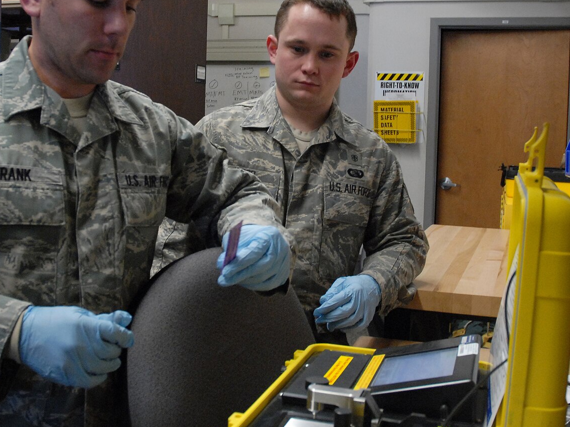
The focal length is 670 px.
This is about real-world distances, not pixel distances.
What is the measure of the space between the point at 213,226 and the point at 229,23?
12.7 ft

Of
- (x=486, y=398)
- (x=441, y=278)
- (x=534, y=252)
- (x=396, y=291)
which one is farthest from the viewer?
(x=441, y=278)

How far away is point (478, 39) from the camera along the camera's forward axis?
175 inches

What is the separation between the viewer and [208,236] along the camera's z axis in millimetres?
1238

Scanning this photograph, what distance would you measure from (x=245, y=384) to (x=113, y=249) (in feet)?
1.07

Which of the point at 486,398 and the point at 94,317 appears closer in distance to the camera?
the point at 486,398

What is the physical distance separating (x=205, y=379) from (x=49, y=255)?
35 cm

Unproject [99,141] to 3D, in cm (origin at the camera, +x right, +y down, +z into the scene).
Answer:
(-30, -12, 105)

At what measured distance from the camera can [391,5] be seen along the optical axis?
4366 millimetres

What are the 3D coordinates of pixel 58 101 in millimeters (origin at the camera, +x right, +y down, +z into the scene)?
(-347, -171, 997)

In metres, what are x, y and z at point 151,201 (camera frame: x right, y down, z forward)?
(-0.22, -0.02, 1.08)

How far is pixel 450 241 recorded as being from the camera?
7.97 feet

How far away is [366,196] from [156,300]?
861mm

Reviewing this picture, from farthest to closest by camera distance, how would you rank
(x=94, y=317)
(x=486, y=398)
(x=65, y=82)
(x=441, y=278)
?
(x=441, y=278) > (x=65, y=82) > (x=94, y=317) > (x=486, y=398)

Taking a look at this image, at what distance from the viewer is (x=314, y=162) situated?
1.58 meters

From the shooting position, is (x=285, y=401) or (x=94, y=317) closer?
(x=285, y=401)

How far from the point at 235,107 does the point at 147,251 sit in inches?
25.9

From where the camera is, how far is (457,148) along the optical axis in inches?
179

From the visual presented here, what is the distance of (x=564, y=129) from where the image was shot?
443cm

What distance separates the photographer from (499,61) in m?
4.47

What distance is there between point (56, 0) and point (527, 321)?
0.81 meters

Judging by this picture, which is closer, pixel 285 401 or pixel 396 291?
pixel 285 401

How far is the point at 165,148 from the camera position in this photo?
1.14 m
